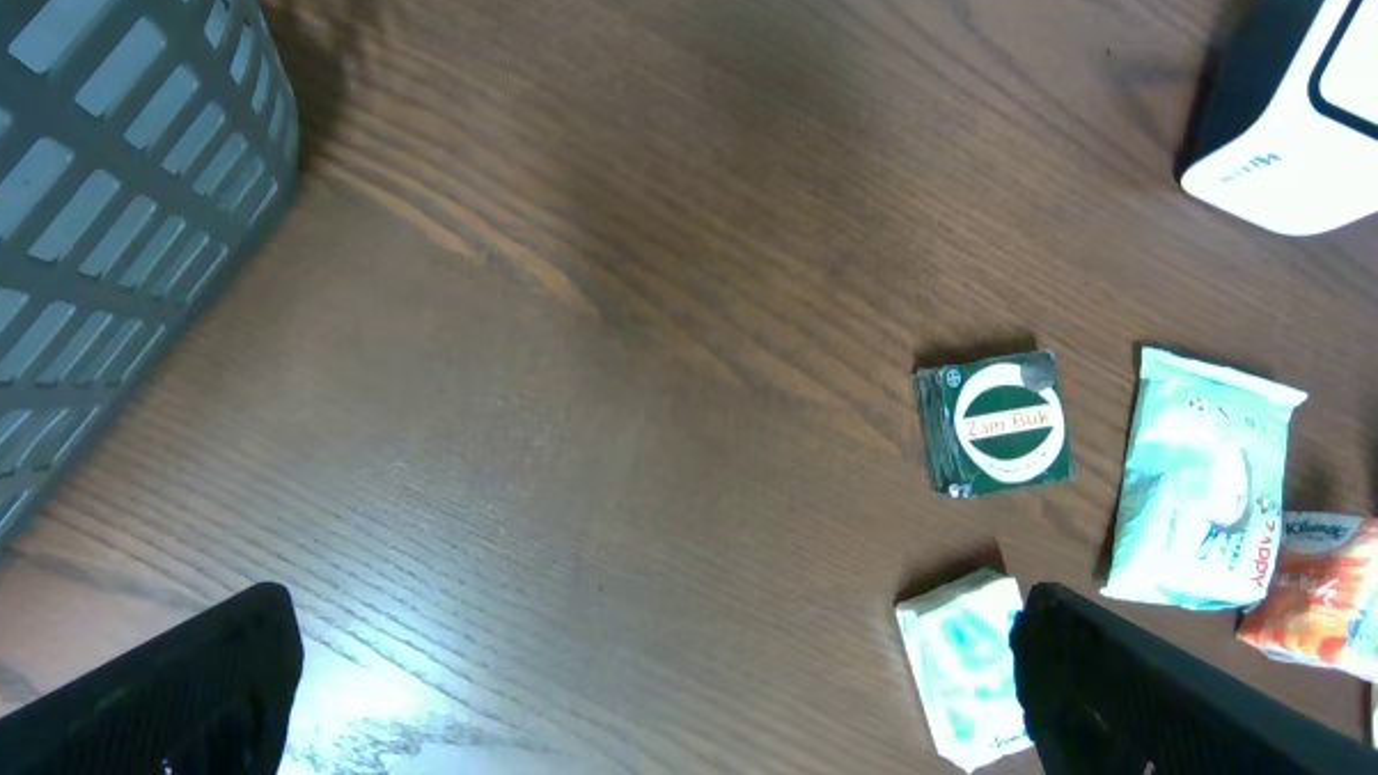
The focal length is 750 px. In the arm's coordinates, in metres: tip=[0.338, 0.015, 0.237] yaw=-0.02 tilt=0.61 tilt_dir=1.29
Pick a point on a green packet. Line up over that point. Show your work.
Green packet: at (998, 445)
Where the gripper would land: (549, 510)
Error right in the image ≈ 0.203 m
Error up in the image ≈ 0.031 m
Image right, in the arm's axes = (cos(yaw), sin(yaw)) = (cos(-0.02), sin(-0.02)) = (1.000, -0.020)
Image up, in the arm's axes = (-sin(yaw), cos(yaw)) = (0.020, 1.000)
Move = error right · image right + error up · image up = 0.203 · (1.000, -0.020) + 0.031 · (0.020, 1.000) = (0.204, 0.027) m
New position = tip + move = (0.338, 0.015) + (0.204, 0.027) = (0.542, 0.042) m
Distance to move = √(0.204² + 0.027²) = 0.206 m
Lined up before moving (within 0.02 m)? 0.206 ≥ 0.02, so no
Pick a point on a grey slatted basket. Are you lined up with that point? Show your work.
Grey slatted basket: at (106, 108)
Where the gripper would land: (549, 510)
Error right in the image ≈ -0.119 m
Error up in the image ≈ 0.107 m
Image right, in the arm's axes = (cos(yaw), sin(yaw)) = (cos(-0.02), sin(-0.02)) = (1.000, -0.020)
Image up, in the arm's axes = (-sin(yaw), cos(yaw)) = (0.020, 1.000)
Move = error right · image right + error up · image up = -0.119 · (1.000, -0.020) + 0.107 · (0.020, 1.000) = (-0.117, 0.109) m
New position = tip + move = (0.338, 0.015) + (-0.117, 0.109) = (0.221, 0.124) m
Distance to move = √((-0.117)² + 0.109²) = 0.160 m
Lined up (within 0.02 m)? 0.160 ≥ 0.02, so no
